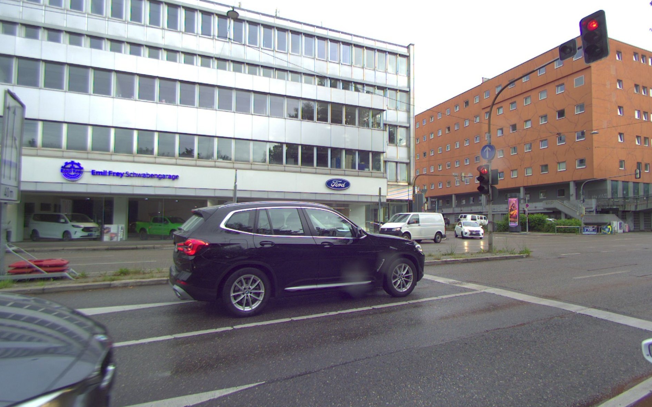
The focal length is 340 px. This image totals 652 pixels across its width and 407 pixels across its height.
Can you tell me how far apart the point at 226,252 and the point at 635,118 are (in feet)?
233

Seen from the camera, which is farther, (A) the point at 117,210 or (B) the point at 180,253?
(A) the point at 117,210

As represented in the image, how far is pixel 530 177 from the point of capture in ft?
188

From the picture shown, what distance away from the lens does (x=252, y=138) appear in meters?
25.2

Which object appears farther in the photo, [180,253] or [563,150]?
[563,150]

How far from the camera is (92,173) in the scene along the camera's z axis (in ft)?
69.6

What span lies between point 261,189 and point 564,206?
46.2 metres

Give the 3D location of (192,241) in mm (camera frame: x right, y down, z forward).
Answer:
(-1835, 507, 4687)

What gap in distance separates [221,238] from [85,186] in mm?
21022

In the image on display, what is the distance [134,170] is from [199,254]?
808 inches

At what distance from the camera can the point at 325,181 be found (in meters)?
26.8

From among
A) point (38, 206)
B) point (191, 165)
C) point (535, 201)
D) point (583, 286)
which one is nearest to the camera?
point (583, 286)

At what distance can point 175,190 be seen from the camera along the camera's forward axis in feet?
75.3

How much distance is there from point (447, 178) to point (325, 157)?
180 feet

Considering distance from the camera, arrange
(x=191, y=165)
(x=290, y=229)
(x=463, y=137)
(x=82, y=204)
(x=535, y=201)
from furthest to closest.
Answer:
(x=463, y=137)
(x=535, y=201)
(x=82, y=204)
(x=191, y=165)
(x=290, y=229)

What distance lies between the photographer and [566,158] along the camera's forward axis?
170 ft

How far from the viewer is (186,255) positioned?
473 centimetres

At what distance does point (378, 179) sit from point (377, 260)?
23.1 meters

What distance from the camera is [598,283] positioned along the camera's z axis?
24.2ft

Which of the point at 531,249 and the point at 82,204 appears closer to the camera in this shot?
the point at 531,249

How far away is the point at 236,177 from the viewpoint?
24.4 meters

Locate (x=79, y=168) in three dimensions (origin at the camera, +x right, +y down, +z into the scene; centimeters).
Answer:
(-1506, -203, 2098)

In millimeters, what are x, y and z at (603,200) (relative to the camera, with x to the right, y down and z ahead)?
(40877, -389, 49880)
